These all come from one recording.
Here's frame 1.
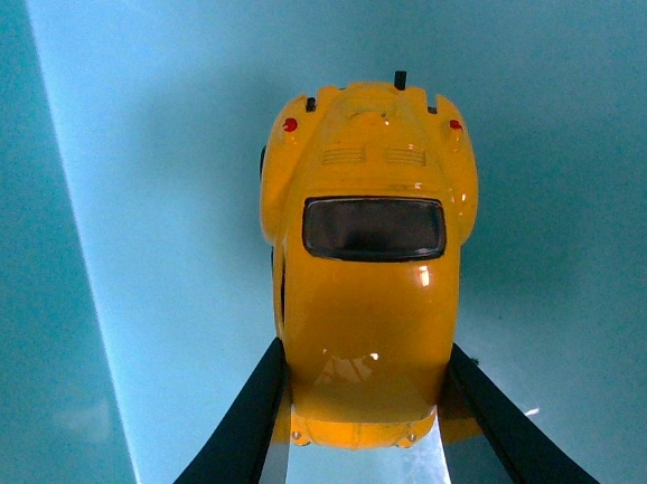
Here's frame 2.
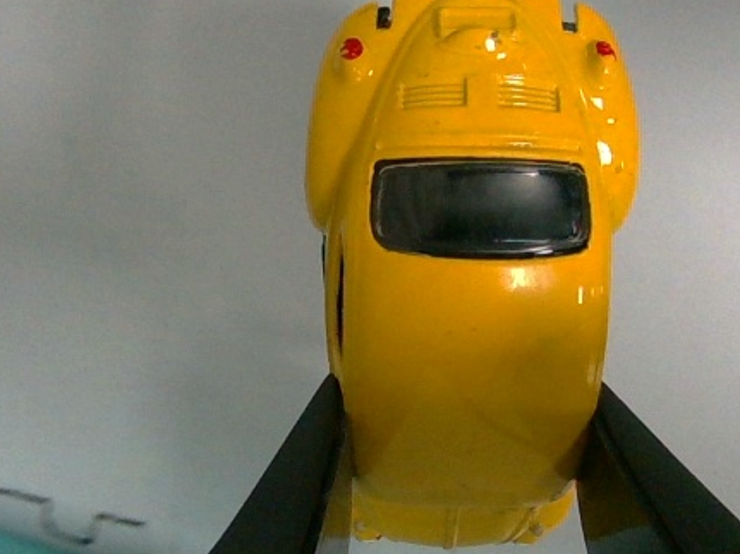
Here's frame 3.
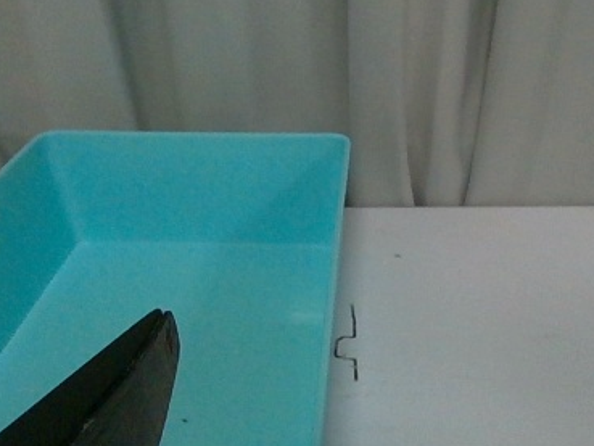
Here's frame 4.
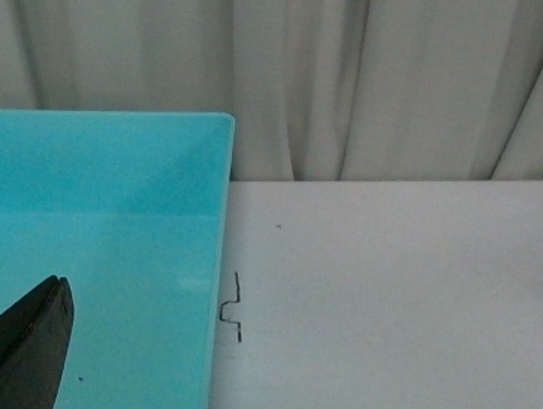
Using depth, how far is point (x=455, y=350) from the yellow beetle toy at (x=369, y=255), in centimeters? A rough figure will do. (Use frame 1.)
3 centimetres.

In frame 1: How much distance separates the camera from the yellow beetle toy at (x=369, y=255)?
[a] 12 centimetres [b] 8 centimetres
[b] 8 centimetres

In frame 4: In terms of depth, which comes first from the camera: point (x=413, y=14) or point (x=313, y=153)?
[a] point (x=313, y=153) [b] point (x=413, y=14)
[b] point (x=413, y=14)

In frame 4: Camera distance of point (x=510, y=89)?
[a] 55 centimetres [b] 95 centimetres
[a] 55 centimetres

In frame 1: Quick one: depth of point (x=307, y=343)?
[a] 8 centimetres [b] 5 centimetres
[a] 8 centimetres

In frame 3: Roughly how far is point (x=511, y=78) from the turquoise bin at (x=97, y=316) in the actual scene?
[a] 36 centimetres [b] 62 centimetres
[a] 36 centimetres

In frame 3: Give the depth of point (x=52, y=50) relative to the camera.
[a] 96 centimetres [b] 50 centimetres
[b] 50 centimetres

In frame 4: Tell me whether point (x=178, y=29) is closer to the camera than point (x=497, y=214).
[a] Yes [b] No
[a] Yes

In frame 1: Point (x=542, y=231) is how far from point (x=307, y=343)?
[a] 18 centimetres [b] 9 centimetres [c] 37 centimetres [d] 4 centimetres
[b] 9 centimetres

